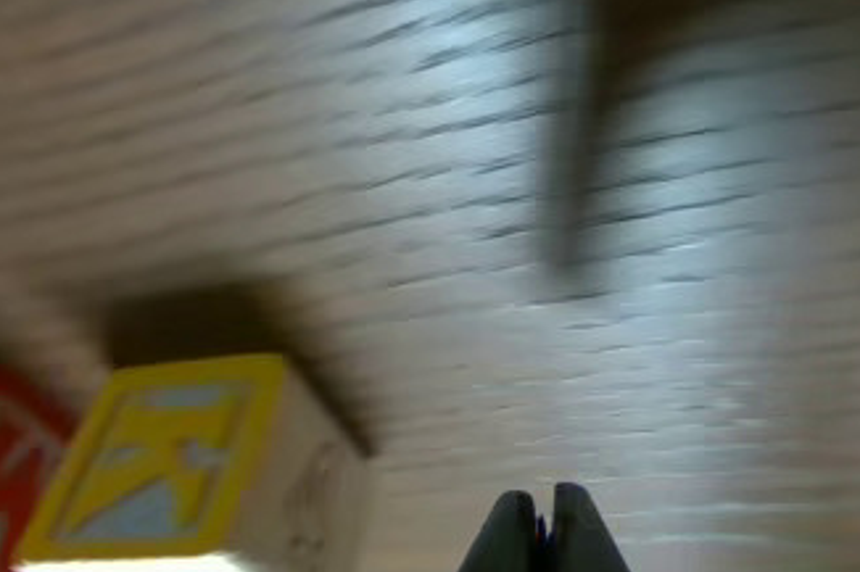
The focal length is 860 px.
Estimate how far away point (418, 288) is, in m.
0.104
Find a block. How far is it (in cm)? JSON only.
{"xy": [193, 536], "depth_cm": 9.7}
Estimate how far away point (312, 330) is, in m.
0.112
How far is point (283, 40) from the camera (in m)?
0.080
